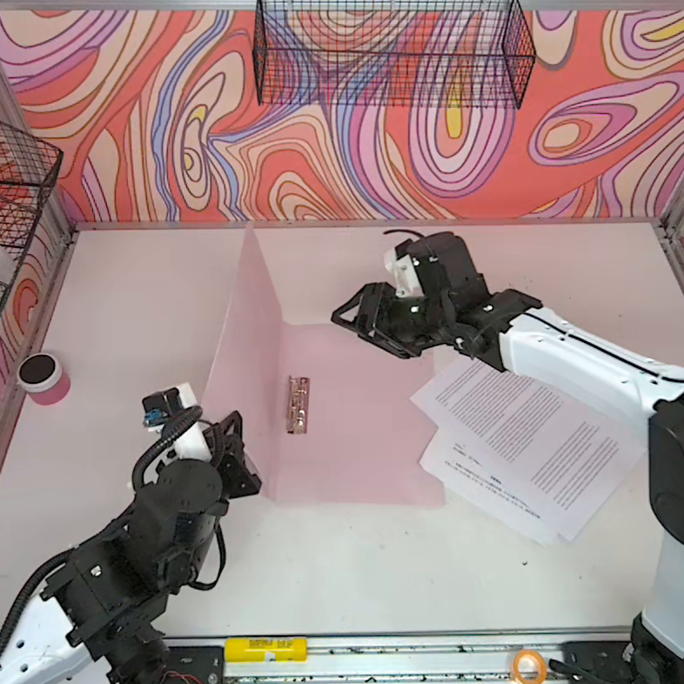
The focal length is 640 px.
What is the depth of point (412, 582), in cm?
82.2
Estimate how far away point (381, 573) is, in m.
0.837
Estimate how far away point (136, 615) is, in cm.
54.8
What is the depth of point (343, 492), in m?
0.891
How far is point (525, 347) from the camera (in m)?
0.623
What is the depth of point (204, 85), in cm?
106.2
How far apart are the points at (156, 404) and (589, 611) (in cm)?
59.5
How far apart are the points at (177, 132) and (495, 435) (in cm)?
73.9
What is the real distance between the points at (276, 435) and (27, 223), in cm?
45.2
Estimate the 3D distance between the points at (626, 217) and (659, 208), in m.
0.062
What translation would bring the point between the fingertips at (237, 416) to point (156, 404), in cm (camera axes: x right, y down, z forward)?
-6.1, -3.8, -12.5
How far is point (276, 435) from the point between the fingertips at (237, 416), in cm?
20.1
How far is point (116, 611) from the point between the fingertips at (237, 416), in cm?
27.2
